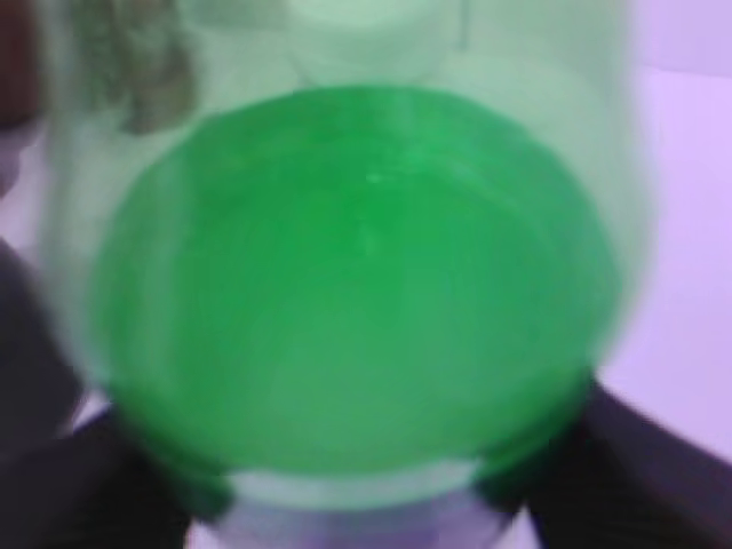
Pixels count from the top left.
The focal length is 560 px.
Prompt: Depth to pixel 97,480, please.
[A] 3 cm
[B] 7 cm
[C] 15 cm
Response: [B]

Prompt: Let me know the depth of pixel 18,430.
[A] 9 cm
[B] 18 cm
[C] 39 cm
Response: [B]

Prompt: Find the distance between pixel 14,405 and the camera.
[A] 10 cm
[B] 18 cm
[C] 5 cm
Response: [B]

Prompt: Quick check: how far is pixel 18,430 from pixel 687,177?
[A] 52 cm
[B] 30 cm
[C] 93 cm
Response: [B]

Prompt: Which has the larger distance to the camera, pixel 687,177 or pixel 660,305?
[A] pixel 687,177
[B] pixel 660,305
Response: [A]

Prompt: How much more distant from the viewpoint is pixel 698,423 than pixel 94,478?
[A] 23 cm
[B] 13 cm
Response: [B]

